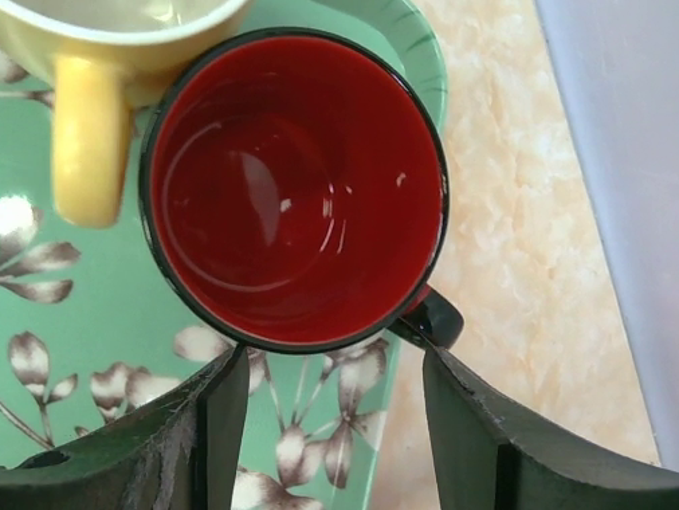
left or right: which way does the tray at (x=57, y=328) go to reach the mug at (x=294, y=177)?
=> right
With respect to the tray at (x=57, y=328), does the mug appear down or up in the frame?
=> up
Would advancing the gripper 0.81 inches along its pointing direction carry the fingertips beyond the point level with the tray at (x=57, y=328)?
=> no
